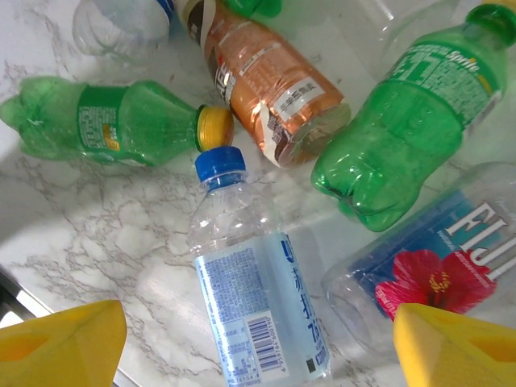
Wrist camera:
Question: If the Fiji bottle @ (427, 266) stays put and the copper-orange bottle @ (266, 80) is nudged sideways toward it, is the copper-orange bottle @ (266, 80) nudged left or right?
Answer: Right.

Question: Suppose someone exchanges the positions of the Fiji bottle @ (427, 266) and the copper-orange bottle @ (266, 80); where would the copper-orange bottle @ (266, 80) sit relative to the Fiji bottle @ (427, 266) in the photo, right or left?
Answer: Right.

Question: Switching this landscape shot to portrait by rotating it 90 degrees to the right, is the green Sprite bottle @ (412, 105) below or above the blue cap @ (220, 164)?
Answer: Below.

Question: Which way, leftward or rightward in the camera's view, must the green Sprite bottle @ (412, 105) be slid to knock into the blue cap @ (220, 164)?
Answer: Leftward.

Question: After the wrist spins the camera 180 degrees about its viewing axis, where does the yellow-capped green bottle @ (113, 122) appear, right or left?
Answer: Right.

